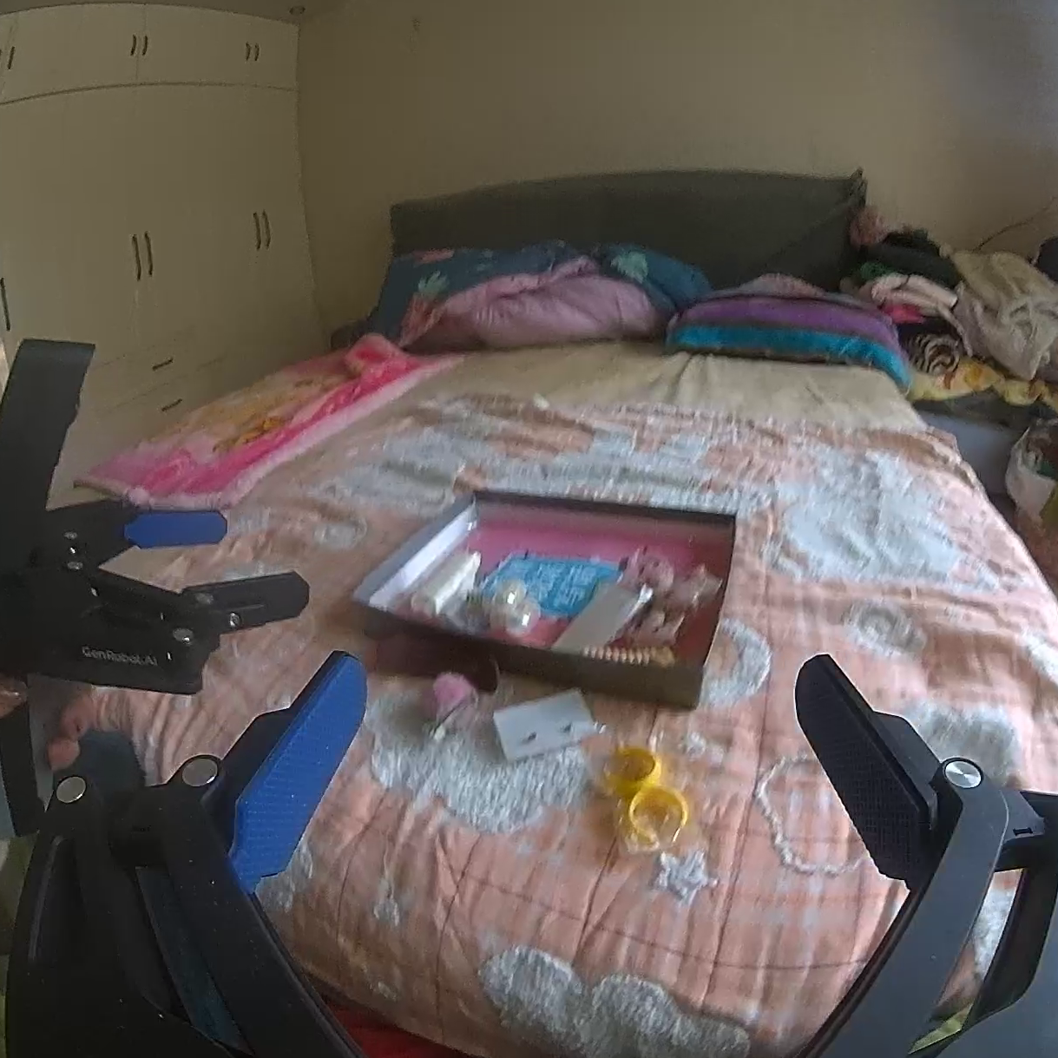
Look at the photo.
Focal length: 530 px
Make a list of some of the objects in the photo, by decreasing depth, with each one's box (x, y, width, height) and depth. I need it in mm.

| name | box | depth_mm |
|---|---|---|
| pink blanket | [78, 335, 382, 174] | 895 |
| shallow rectangular box | [353, 490, 382, 218] | 601 |
| blue card | [481, 552, 140, 66] | 484 |
| pink hair accessory | [621, 548, 55, 47] | 447 |
| pink hair accessory | [663, 565, 58, 49] | 406 |
| pink hair accessory | [625, 607, 61, 40] | 385 |
| pink hair accessory | [424, 672, 52, 52] | 349 |
| yellow ring | [603, 746, 58, 56] | 311 |
| yellow ring | [626, 785, 63, 65] | 285 |

